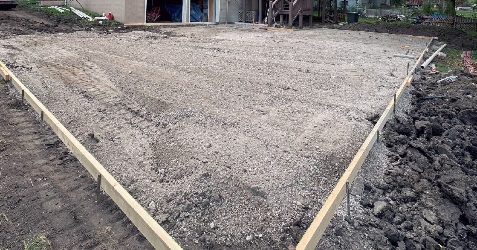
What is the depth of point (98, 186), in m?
4.24
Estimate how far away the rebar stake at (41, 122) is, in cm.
606.8
